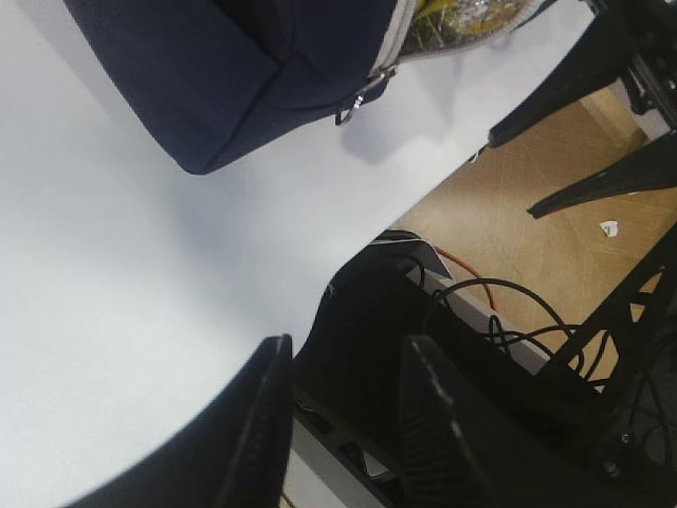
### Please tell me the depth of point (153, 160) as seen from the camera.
About 28.9cm.

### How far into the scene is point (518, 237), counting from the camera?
I'd say 133.7cm.

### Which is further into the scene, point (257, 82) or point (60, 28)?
Farther: point (60, 28)

